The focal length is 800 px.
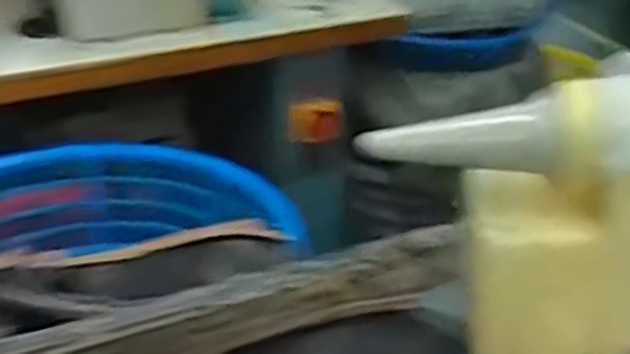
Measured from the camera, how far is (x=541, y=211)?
1.710 feet

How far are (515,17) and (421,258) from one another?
92.9cm

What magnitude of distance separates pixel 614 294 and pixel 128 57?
2.896 ft

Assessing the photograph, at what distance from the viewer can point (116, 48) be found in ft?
3.946

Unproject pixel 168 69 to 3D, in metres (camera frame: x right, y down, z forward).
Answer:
(-0.227, -0.170, 1.316)

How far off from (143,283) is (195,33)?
462 millimetres

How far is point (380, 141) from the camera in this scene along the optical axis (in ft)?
1.840

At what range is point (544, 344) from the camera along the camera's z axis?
545 mm

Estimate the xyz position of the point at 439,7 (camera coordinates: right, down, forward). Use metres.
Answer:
(0.226, -0.304, 1.432)

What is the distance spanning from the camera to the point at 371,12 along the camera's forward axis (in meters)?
1.306

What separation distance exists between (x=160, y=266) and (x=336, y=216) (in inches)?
23.96

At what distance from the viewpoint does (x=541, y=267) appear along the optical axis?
20.84 inches

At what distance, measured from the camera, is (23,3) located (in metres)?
1.246

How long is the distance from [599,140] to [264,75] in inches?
36.61

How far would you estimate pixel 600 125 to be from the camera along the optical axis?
47.6 cm

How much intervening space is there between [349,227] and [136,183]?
577mm

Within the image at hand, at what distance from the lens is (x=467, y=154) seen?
53.6cm

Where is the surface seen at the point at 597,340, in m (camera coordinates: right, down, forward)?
(0.197, 0.114, 0.532)
